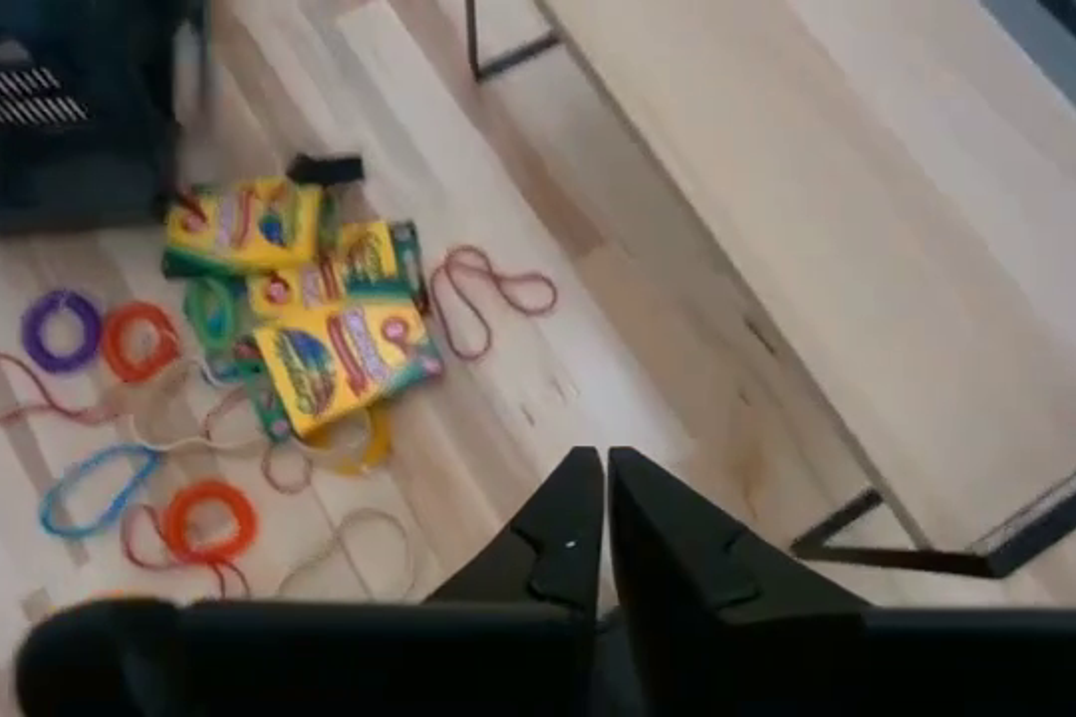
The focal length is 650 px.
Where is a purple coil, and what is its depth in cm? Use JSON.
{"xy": [60, 299], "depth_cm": 42.6}
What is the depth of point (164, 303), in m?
0.428
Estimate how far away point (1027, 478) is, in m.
0.269
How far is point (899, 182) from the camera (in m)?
0.304
